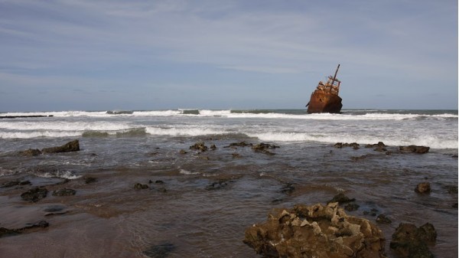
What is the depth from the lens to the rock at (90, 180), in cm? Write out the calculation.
Edge pixels: (84, 180), (97, 178)
Real size across the view: about 34.9 cm
Size in pixels = sqrt((97 - 84)^2 + (180 - 178)^2) = 13 px
Focal length: about 310 px
Depth = focal length * real size / size in pixels = 310 * 34.9 / 13 = 832.2 cm
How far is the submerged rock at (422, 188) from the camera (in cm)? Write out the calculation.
Edge pixels: (414, 188), (431, 188)
Real size across the view: about 35.3 cm
Size in pixels = 431 - 414 = 17 px
Depth = focal length * real size / size in pixels = 310 * 35.3 / 17 = 643.7 cm
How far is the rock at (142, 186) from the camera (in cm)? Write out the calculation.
Edge pixels: (133, 186), (148, 186)
Real size across the view: about 36.1 cm
Size in pixels = 148 - 133 = 15 px
Depth = focal length * real size / size in pixels = 310 * 36.1 / 15 = 746.1 cm
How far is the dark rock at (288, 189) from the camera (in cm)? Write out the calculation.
Edge pixels: (280, 188), (295, 188)
Real size across the view: about 32.4 cm
Size in pixels = 295 - 280 = 15 px
Depth = focal length * real size / size in pixels = 310 * 32.4 / 15 = 669.6 cm
